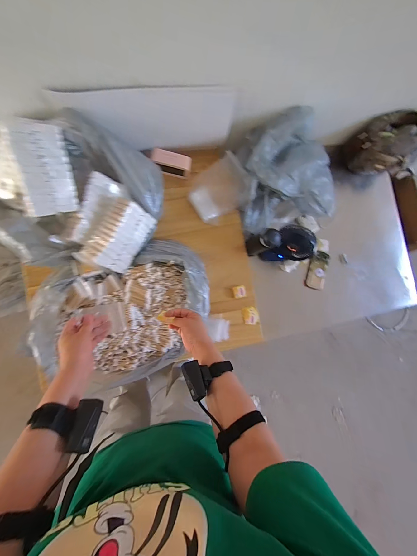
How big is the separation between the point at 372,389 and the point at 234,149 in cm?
205.9

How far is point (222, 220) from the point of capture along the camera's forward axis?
932mm

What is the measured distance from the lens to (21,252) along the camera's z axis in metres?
0.610

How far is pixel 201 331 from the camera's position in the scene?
20.68 inches

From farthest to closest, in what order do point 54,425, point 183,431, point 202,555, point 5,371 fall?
1. point 5,371
2. point 183,431
3. point 54,425
4. point 202,555

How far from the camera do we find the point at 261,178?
785 millimetres

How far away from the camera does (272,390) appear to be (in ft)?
4.671

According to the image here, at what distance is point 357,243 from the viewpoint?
4.517 ft

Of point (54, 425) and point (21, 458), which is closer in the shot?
point (21, 458)

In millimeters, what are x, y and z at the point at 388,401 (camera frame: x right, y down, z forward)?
(1434, 987, 1829)

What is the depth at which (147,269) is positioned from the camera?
27.86 inches

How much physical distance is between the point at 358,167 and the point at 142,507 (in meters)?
1.361

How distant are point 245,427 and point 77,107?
0.846 meters

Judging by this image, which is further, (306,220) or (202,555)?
(306,220)

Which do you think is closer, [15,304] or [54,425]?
[54,425]

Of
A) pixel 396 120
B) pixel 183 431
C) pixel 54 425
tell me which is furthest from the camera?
pixel 396 120

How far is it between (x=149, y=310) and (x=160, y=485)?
0.467 m

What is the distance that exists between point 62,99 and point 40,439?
2.432 ft

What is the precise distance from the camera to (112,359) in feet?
2.383

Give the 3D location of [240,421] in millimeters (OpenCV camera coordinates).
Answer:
(54, 243, 389)

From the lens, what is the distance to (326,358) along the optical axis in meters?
1.542

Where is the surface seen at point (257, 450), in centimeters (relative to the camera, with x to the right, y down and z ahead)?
(7.9, 27.6, 36.8)

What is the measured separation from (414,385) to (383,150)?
64.92 inches
